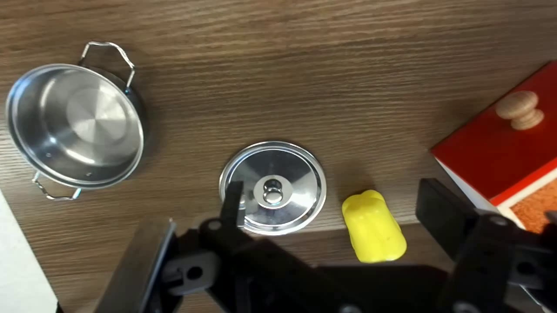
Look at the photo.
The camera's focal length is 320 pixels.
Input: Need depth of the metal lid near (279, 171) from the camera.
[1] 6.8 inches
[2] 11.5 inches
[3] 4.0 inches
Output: 2
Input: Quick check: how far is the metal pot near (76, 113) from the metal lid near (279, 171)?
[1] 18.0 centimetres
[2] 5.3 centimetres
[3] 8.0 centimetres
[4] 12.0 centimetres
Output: 1
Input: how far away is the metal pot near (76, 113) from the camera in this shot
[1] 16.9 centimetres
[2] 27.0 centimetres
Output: 2
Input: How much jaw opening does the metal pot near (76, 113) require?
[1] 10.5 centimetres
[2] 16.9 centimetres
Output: 1
